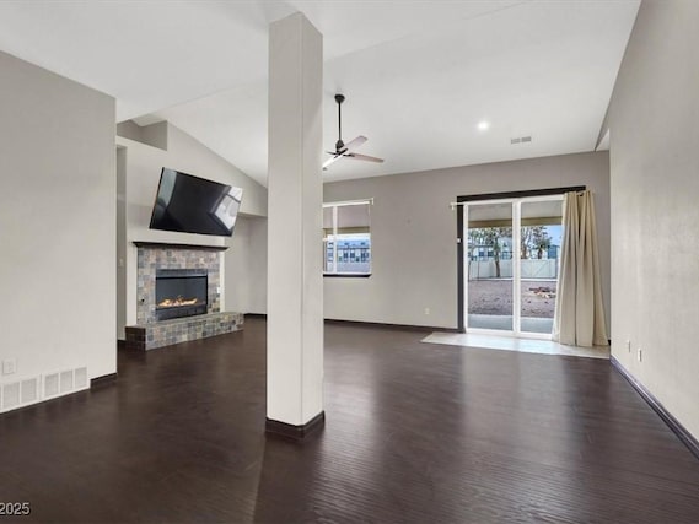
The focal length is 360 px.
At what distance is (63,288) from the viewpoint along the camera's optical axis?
11.0 ft

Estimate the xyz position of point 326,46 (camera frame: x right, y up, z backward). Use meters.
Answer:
(-0.19, 1.74, -2.92)

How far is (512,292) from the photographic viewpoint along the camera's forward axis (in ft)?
20.0

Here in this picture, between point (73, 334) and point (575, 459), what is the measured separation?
4186mm

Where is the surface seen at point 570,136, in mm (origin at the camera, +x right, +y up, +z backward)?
(3176, 1797, -5157)

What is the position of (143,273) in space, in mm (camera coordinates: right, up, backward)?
(-3105, -168, -5492)

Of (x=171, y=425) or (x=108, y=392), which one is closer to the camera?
(x=171, y=425)

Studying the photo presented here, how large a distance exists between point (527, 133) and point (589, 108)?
793 mm

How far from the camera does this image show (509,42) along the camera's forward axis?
3.43 m

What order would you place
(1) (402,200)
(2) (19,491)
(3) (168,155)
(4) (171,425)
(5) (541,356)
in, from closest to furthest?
(2) (19,491), (4) (171,425), (5) (541,356), (3) (168,155), (1) (402,200)

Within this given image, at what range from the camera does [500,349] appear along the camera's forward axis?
5098 millimetres

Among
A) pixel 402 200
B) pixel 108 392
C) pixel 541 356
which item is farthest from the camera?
pixel 402 200

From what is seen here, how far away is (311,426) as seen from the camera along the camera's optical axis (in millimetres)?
2531

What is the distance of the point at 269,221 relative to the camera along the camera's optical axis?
2613mm

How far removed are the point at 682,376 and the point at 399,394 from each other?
6.69 ft

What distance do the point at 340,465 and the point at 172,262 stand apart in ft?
16.2

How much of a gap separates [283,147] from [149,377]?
291 cm

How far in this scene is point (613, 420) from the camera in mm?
2723

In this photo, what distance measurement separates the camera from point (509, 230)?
616 cm

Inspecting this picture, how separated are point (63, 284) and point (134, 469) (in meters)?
2.13

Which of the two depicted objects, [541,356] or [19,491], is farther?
[541,356]

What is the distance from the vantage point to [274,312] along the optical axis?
8.48 ft

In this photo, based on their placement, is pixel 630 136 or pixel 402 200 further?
pixel 402 200
